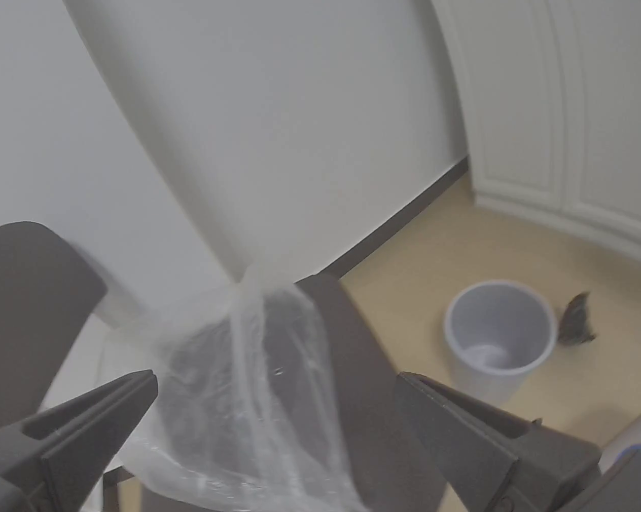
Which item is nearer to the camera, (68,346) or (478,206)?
(68,346)

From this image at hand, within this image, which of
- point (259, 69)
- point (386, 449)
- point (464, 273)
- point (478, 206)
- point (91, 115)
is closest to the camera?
point (386, 449)

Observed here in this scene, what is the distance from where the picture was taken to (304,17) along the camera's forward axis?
660 mm

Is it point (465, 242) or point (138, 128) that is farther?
point (465, 242)

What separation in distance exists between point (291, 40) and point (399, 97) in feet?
1.702

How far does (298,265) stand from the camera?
977 mm

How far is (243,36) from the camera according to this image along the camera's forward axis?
590 millimetres

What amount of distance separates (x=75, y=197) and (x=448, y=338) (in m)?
0.745

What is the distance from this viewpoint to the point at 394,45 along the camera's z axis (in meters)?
0.883

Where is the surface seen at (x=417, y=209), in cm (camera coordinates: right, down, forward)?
(47.5, -21.9, 125.5)

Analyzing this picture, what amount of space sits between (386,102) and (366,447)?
3.590 feet

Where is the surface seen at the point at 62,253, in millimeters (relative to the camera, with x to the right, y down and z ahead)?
(-408, 1, 294)

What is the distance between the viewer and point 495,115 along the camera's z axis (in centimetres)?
81.8

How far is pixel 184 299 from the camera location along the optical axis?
0.495 m

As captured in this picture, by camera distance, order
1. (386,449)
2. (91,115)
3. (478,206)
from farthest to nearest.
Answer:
(478,206) → (91,115) → (386,449)

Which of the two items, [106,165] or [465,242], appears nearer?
[106,165]

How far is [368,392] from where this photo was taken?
278 millimetres

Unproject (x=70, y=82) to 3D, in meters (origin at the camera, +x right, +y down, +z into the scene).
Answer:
(-0.391, -0.285, 0.249)

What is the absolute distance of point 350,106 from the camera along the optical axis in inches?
34.23

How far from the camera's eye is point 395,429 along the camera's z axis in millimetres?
238

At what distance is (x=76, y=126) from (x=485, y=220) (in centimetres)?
136.9

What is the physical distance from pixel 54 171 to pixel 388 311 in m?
0.978

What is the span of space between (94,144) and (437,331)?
3.174ft
